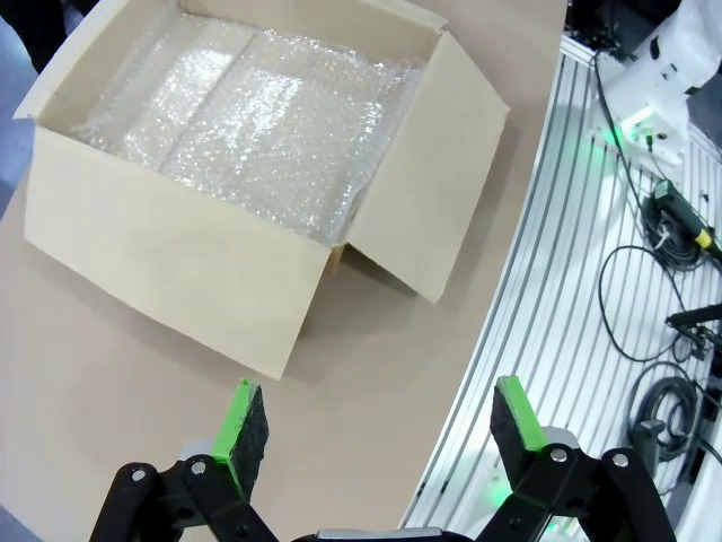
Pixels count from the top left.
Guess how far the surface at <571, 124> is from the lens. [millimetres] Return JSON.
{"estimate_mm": 639}
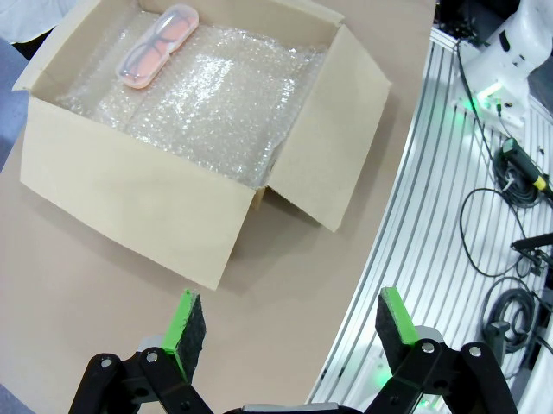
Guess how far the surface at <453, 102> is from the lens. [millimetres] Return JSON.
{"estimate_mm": 632}
